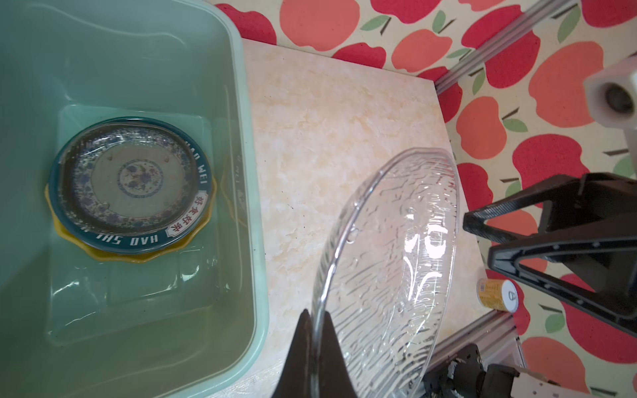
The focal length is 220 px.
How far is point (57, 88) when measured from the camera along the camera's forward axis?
0.992ft

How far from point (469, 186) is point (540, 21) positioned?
0.437 meters

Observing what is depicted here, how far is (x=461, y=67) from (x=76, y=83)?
95.0cm

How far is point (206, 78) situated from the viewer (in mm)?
323

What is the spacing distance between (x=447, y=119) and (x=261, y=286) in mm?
874

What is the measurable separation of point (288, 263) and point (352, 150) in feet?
0.964

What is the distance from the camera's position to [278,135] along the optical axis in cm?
47.0

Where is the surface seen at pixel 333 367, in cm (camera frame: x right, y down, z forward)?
(0.6, 4.6, 6.4)

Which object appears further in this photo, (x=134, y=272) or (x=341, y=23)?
(x=341, y=23)

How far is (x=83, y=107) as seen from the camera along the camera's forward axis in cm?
33.5

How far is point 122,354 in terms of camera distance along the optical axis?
0.234 meters

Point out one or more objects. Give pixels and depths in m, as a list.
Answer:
- bin [254,206]: 0.223 m

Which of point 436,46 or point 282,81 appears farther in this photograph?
point 436,46

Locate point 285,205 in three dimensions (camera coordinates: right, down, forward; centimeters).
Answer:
(-5.7, 1.9, 44.3)

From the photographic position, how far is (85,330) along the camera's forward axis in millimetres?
287

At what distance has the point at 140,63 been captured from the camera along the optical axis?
29.0 centimetres

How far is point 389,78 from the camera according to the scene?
0.675 meters
